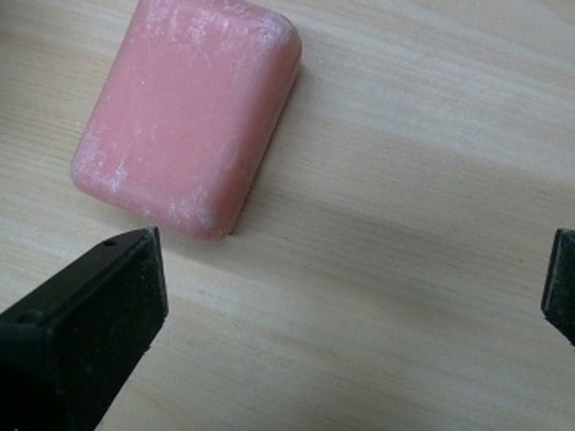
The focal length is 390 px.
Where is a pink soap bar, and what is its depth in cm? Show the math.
Position in the image: (169, 151)
Edges: (109, 74), (267, 138)
Size in the image = √((267 − 109)² + (138 − 74)²) = 170 px
Real size ≈ 5.3 cm
Distance = focal length × real size / size in the image = 390 × 5.3 / 170 = 12.2 cm
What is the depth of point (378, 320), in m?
0.138
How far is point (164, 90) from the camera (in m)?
0.119
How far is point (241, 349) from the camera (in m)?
0.142
